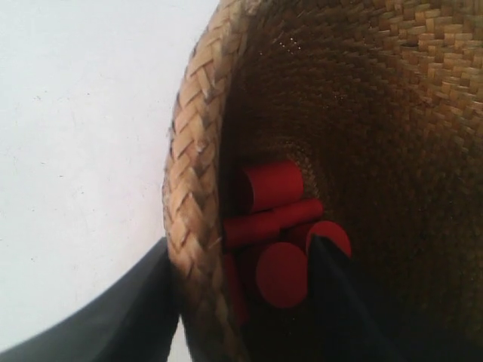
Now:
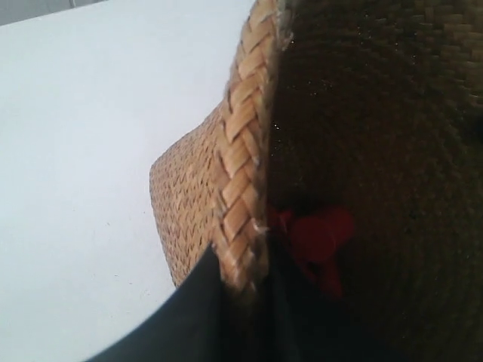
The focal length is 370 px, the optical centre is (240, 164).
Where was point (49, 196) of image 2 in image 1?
out of view
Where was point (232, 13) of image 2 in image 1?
out of view
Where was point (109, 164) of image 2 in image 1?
[53, 19]
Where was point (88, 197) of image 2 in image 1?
[20, 54]
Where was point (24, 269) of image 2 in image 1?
out of view
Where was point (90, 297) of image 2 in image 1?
[13, 180]
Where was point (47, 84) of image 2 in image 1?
out of view
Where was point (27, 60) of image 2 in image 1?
out of view
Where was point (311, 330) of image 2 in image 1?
on the gripper
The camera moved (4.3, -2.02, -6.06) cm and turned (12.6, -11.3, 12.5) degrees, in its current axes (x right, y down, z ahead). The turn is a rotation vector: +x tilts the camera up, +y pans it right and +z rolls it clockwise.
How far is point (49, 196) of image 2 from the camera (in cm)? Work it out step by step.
Match in image 1: out of view, so can't triangulate
Depth by eye ~ 42.0 cm
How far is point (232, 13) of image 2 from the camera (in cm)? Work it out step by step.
Match in image 1: out of view, so can't triangulate
Depth by eye ~ 63.6 cm
